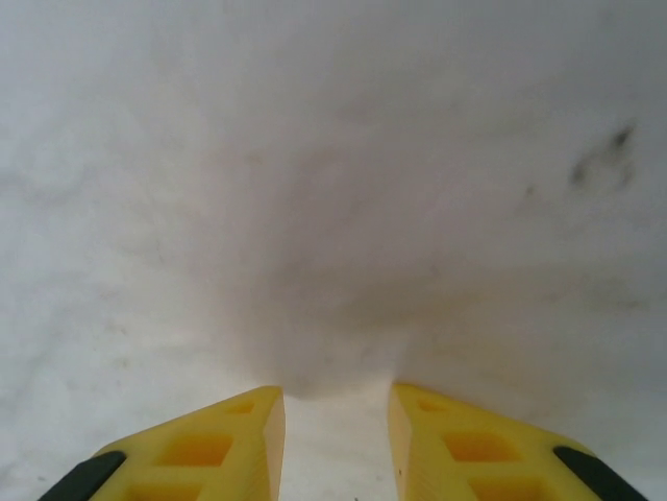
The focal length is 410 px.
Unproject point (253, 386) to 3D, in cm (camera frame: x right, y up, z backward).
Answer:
(-2.0, -3.5, -10.7)

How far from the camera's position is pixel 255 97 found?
80 millimetres

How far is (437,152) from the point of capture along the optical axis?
7.3cm

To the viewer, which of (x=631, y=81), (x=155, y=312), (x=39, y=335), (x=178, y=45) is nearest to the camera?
(x=631, y=81)

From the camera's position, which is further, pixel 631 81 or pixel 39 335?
pixel 39 335

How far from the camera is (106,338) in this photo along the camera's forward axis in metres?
0.12

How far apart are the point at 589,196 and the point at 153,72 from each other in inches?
3.43

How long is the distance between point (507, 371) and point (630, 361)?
0.069ft

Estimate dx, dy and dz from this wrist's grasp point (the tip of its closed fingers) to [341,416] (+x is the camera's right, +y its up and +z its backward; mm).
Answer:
(2, -5, -7)

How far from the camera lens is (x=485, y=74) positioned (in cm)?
6.6

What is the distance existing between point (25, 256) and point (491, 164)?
129 mm

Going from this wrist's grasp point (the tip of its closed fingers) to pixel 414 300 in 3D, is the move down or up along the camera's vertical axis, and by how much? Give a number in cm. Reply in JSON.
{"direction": "up", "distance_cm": 2.5}

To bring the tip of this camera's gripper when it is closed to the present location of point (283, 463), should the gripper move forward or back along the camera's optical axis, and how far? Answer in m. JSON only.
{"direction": "forward", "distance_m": 0.020}

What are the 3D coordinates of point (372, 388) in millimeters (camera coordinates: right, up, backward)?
(10, -32, -94)

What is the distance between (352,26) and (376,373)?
0.230 ft

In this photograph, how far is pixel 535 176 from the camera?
69 mm

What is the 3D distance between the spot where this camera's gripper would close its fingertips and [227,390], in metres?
0.03

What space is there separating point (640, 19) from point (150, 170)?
9.4 cm

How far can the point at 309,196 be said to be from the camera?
0.08 m

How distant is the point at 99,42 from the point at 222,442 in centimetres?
8.6

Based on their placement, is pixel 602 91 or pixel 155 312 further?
pixel 155 312

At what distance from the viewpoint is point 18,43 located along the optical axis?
0.10 meters

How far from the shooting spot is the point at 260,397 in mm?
83

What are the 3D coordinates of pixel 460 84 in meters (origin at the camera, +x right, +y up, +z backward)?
(0.022, 0.028, -0.068)

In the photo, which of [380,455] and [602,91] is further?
[380,455]

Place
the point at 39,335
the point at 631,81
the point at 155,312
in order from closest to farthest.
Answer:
the point at 631,81 < the point at 155,312 < the point at 39,335

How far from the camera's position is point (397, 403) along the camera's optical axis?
82mm
